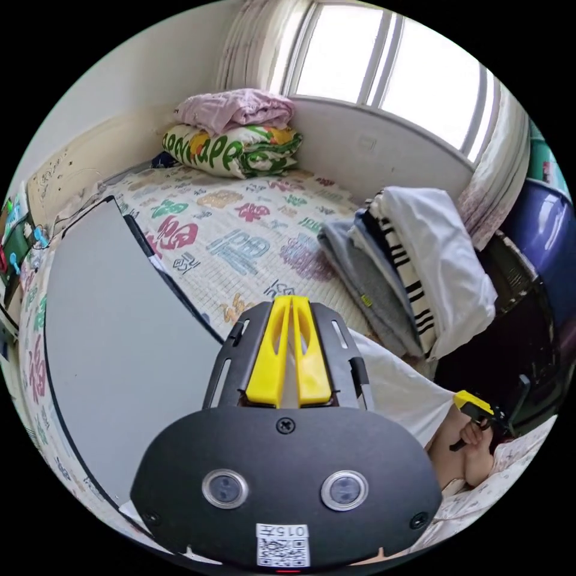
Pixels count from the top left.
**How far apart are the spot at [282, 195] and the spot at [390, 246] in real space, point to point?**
The real-world distance between the spot at [282, 195] and the spot at [390, 246] is approximately 70.7 centimetres.

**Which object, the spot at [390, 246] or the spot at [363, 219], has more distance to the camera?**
From the camera's viewpoint, the farther of the spot at [390, 246] and the spot at [363, 219] is the spot at [363, 219].

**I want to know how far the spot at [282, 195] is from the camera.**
Along the camera's viewing axis, the spot at [282, 195] is 85.2 centimetres out.

